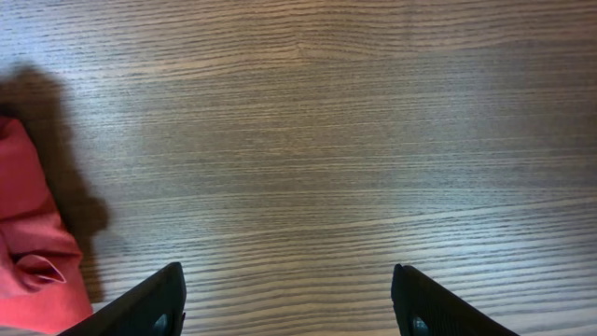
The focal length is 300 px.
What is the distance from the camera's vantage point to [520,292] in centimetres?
25.8

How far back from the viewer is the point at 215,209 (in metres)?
0.23

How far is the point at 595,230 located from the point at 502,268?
3.08 inches

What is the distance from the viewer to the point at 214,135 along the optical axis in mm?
214

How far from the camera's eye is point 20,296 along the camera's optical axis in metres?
0.20

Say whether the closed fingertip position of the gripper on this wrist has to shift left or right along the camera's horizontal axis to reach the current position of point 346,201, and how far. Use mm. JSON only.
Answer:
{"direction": "right", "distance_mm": 39}

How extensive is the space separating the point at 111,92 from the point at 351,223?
0.642ft

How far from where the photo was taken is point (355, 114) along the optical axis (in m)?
0.21

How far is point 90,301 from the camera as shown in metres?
0.25

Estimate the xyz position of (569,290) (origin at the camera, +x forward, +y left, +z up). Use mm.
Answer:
(259, -237, -107)

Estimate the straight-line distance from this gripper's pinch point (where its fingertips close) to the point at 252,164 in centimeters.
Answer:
13.5

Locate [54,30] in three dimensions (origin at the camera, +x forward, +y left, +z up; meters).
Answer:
(0.193, 0.155, 0.088)

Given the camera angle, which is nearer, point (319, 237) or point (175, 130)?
point (175, 130)

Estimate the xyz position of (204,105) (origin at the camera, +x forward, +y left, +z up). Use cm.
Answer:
(20.8, 6.3, 4.2)

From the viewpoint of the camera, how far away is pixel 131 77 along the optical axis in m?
0.20

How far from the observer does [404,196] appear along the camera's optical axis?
0.759 feet

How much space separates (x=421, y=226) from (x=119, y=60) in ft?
0.82

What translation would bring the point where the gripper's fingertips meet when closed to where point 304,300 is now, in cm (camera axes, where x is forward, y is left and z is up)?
(15.8, -0.8, -7.7)

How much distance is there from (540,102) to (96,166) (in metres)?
0.32

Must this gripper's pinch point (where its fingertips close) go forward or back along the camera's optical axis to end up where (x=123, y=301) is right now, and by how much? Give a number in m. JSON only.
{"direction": "back", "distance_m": 0.028}

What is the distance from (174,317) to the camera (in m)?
0.09

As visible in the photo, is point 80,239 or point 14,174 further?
point 80,239

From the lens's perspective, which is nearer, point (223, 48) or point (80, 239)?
point (223, 48)

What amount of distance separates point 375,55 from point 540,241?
0.20 meters

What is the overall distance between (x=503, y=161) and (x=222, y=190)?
21.2 cm
